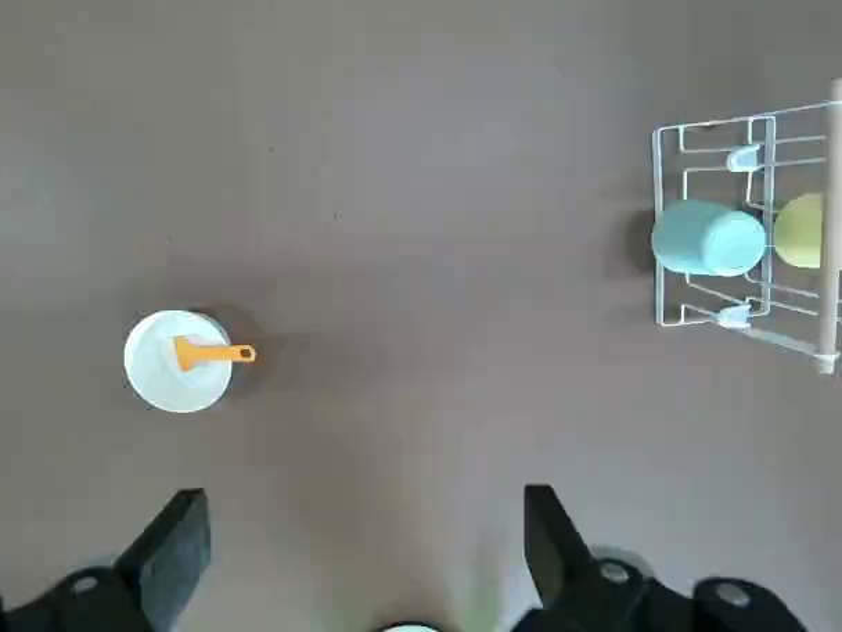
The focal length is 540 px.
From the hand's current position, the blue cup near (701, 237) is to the right.
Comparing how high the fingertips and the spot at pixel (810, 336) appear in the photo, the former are lower.
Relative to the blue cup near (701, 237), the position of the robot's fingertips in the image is lower.
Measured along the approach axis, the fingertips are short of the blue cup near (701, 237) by 34.2cm.
